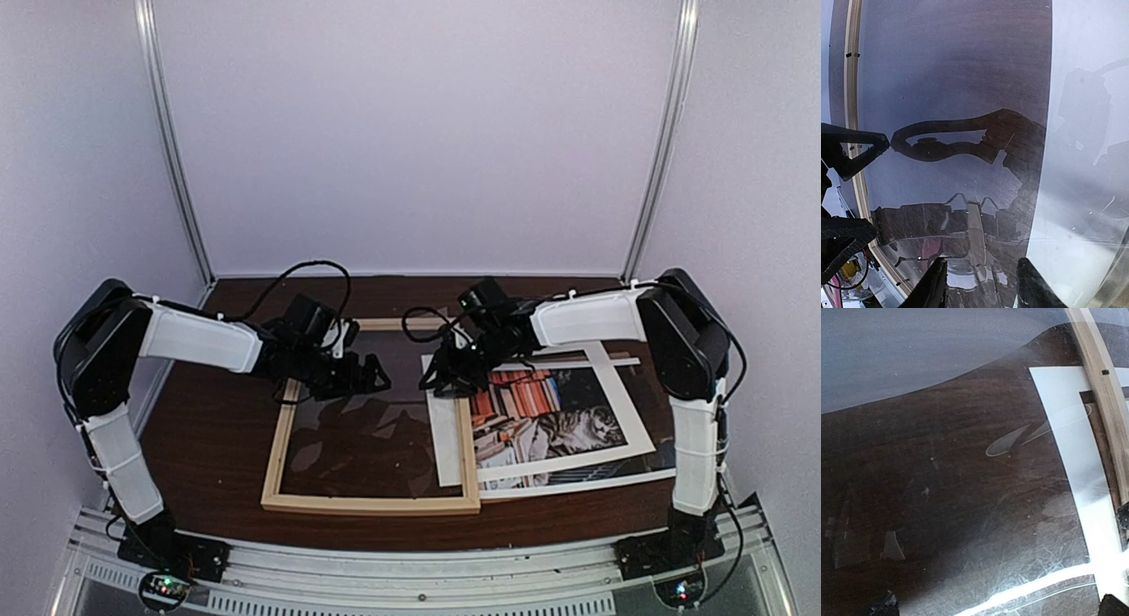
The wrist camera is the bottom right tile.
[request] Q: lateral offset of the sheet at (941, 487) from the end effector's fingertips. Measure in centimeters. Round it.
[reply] Left: 3 cm.
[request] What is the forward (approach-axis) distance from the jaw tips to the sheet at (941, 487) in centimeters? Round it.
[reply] Approx. 5 cm.
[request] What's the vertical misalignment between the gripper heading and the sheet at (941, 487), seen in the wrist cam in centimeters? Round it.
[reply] Up: 3 cm.
